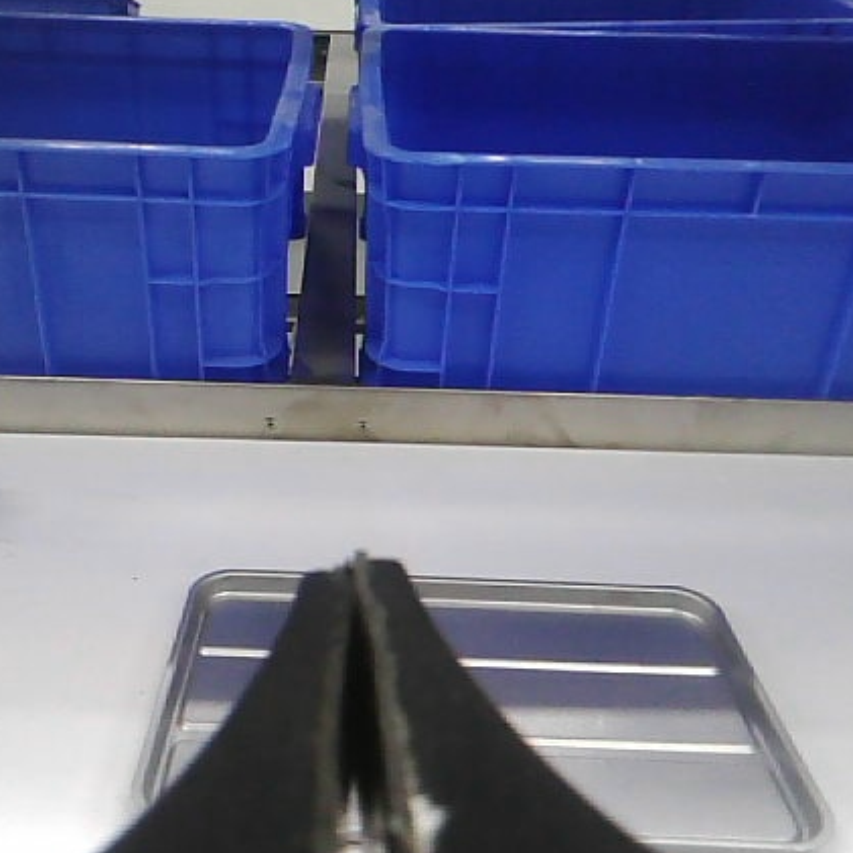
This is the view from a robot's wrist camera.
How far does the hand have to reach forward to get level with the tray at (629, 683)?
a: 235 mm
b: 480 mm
a
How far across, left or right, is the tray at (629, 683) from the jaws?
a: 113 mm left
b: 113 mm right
b
